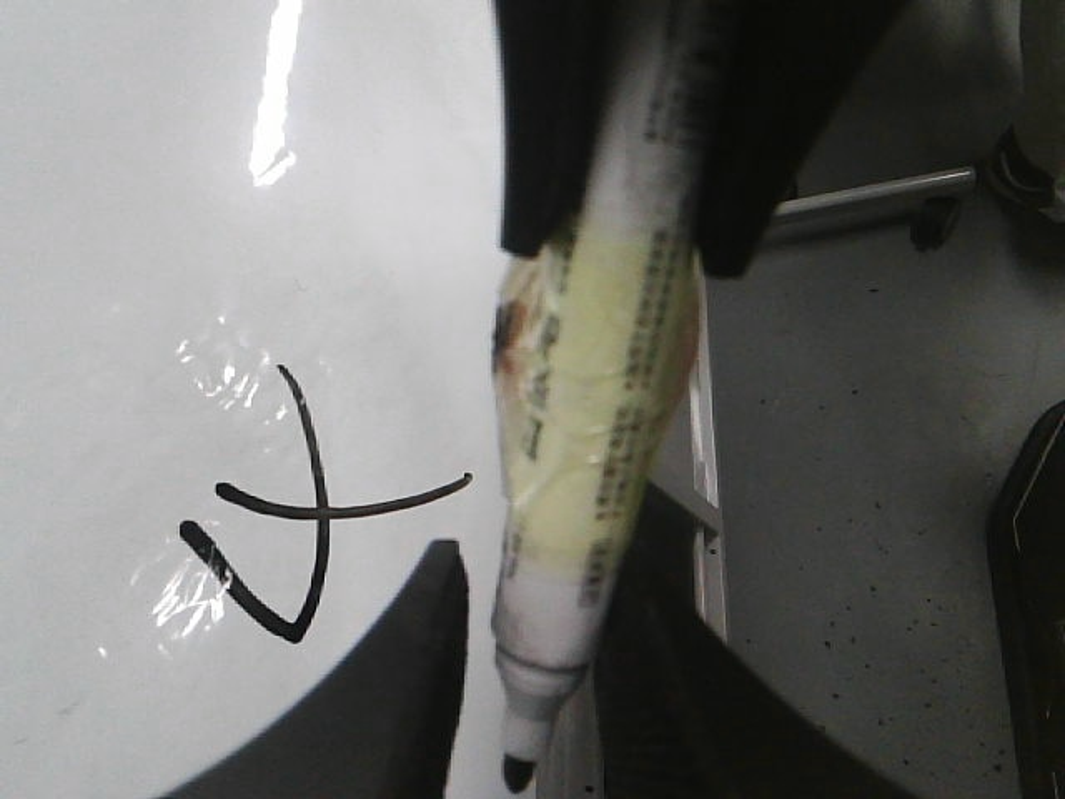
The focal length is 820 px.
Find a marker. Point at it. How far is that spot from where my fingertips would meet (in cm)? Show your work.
Where the fingertips would meet: pixel (530, 599), depth ≈ 11.6 cm
Marker: pixel (596, 317), depth ≈ 9.0 cm
Forward = object depth − fingertip depth = 9.0 − 11.6 = -2.6 cm
Right of the fingertips ≈ 0.7 cm
Down from the fingertips ≈ -3.8 cm
Straight-line distance = √(forward² + right² + down²) = √((-2.6)² + 0.7² + (-3.8)²) = 4.7 cm
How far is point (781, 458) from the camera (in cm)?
109.1
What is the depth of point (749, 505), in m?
1.086
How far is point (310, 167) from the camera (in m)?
0.258
